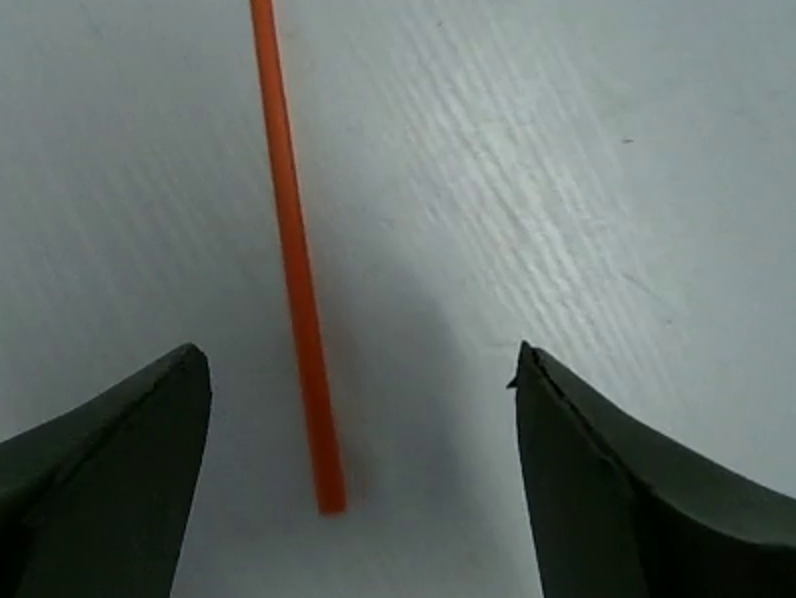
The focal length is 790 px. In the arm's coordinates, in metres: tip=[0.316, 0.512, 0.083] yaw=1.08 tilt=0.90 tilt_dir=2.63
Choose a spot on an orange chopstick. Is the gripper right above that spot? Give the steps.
Orange chopstick: pixel (311, 365)
Where the gripper would land: (363, 344)
Offset right in the picture ≈ -0.013 m
Offset up in the picture ≈ -0.005 m
Picture right, in the arm's axes = (cos(yaw), sin(yaw)) = (cos(1.08), sin(1.08)) = (0.471, 0.882)
Picture up, in the arm's axes = (-sin(yaw), cos(yaw)) = (-0.882, 0.471)
Move = offset right × picture right + offset up × picture up = -0.013 × (0.471, 0.882) + (-0.005) × (-0.882, 0.471) = (-0.002, -0.014) m
Target = tip + move = (0.316, 0.512) + (-0.002, -0.014) = (0.314, 0.498) m
Length of the move = √((-0.002)² + (-0.014)²) = 0.014 m
Lined up (within 0.02 m)? 0.014 < 0.02, so yes
